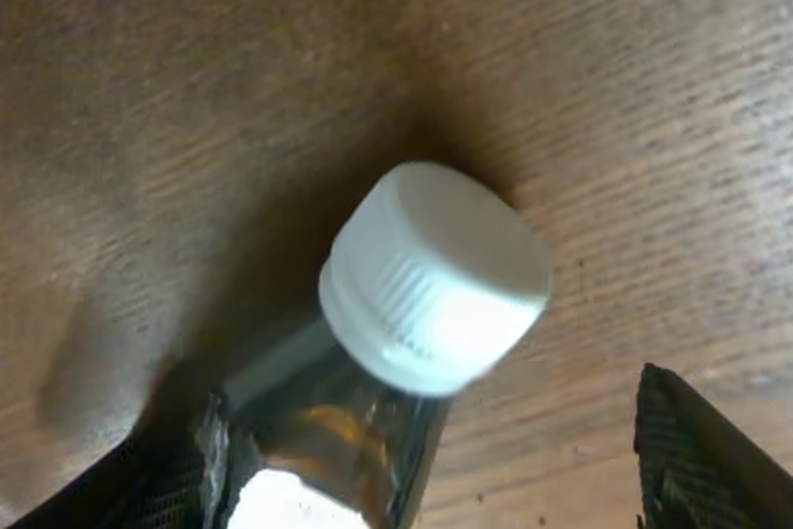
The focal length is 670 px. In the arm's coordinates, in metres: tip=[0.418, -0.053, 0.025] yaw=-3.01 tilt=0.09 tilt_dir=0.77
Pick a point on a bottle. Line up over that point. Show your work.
Bottle: at (433, 279)
Where the gripper would land: (408, 396)
Gap right in the image ≈ 0.002 m
Gap up in the image ≈ 0.019 m
Image right, in the arm's axes = (cos(yaw), sin(yaw)) = (cos(-3.01), sin(-3.01)) = (-0.991, -0.131)
Image up, in the arm's axes = (-sin(yaw), cos(yaw)) = (0.131, -0.991)
Move = gap right * image right + gap up * image up = 0.002 * (-0.991, -0.131) + 0.019 * (0.131, -0.991) = (0.001, -0.019) m
New position = tip + move = (0.418, -0.053) + (0.001, -0.019) = (0.419, -0.072) m
Distance to move = sqrt(0.001^2 + (-0.019)^2) = 0.019 m
Lined up before moving (within 0.02 m)? 0.019 < 0.02, so yes
